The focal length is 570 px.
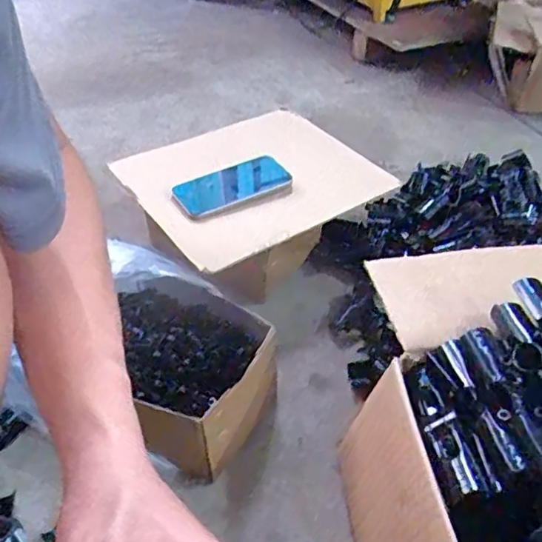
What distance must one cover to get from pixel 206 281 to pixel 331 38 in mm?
1006

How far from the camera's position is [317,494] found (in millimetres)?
553

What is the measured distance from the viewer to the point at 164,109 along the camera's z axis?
1.191m

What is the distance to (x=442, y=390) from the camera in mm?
462

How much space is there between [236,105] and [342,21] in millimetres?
401

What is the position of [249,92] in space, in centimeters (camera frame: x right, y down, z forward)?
(-4.7, -38.6, 122.7)

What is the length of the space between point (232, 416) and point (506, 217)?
48.9cm

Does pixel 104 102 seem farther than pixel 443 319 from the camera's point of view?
Yes

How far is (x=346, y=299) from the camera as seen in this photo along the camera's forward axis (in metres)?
0.735

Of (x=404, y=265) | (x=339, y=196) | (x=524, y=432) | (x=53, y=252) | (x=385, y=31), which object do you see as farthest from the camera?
(x=385, y=31)

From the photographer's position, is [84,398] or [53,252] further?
[53,252]

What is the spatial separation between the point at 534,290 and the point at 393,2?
0.984 meters

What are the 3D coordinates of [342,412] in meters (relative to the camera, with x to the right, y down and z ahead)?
(0.078, 0.154, 0.621)

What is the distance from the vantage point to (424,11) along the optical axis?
4.390ft

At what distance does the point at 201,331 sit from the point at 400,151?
23.12 inches

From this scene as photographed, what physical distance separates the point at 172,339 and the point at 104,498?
13.81 inches

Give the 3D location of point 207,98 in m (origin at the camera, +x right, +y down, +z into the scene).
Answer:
(-0.135, -0.369, 1.215)

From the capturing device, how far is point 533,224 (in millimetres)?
788

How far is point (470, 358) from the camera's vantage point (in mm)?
458

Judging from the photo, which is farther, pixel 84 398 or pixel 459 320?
pixel 459 320

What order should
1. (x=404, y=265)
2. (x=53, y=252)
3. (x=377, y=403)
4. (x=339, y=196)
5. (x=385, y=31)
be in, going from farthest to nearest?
(x=385, y=31) → (x=339, y=196) → (x=404, y=265) → (x=377, y=403) → (x=53, y=252)

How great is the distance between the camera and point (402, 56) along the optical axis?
1218mm

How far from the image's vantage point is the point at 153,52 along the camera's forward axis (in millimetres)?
1496
